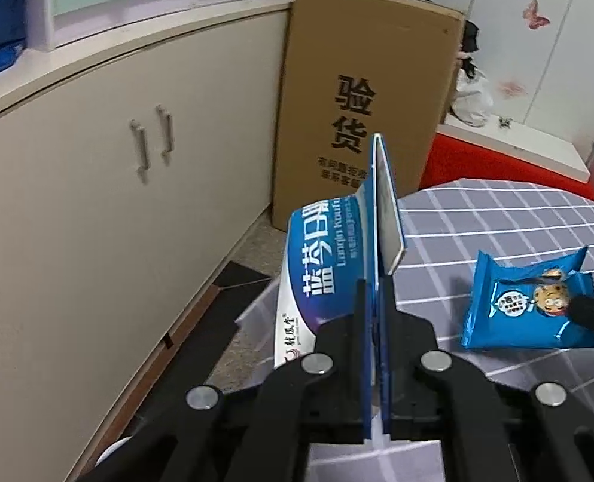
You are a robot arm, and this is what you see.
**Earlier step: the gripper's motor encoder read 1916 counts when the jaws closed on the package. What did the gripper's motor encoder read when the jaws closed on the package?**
1916 counts

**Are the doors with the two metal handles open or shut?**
Shut

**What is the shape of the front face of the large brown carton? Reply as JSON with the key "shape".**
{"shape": "rectangle"}

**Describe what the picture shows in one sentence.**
A black gripper holds a blue and white printed package above a grey checked surface with a blue snack packet on it, with a pale cabinet and a brown cardboard box nearby.

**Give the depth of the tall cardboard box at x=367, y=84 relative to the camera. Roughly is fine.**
35 inches

